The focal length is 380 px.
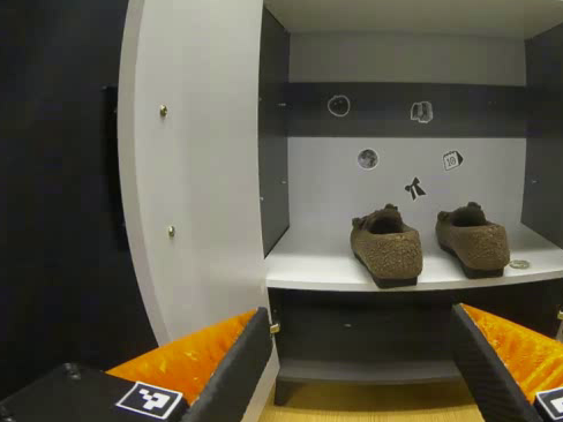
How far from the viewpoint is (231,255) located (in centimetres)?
38.6

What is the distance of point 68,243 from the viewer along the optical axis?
35.36 inches

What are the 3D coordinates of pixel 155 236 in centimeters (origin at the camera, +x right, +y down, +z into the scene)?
(-8.7, 2.2, 24.4)

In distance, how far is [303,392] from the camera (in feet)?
2.136

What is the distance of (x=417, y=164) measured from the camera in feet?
2.293

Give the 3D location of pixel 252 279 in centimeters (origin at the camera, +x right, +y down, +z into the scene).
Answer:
(-3.9, 9.7, 45.4)

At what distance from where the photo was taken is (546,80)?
0.506m

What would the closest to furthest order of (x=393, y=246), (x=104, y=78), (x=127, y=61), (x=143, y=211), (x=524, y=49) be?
(x=127, y=61) < (x=143, y=211) < (x=393, y=246) < (x=524, y=49) < (x=104, y=78)

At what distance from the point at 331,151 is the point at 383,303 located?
39.7cm

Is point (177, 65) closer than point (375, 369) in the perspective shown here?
Yes

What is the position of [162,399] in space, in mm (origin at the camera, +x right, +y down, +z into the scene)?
(-36, 58, 85)

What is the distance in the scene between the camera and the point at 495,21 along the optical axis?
46.2cm

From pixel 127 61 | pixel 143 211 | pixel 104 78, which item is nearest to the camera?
pixel 127 61

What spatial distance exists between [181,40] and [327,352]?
608mm

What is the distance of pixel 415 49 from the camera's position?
63.4 centimetres

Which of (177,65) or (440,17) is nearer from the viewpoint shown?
(177,65)

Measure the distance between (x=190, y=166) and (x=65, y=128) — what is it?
0.771 metres

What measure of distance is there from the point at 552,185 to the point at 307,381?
581mm

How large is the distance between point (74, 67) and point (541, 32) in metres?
1.107

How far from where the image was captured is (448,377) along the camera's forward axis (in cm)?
52.9

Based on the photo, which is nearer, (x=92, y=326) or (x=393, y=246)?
(x=393, y=246)

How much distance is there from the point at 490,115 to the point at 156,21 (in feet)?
2.209

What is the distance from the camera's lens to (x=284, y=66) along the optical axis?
0.656 m
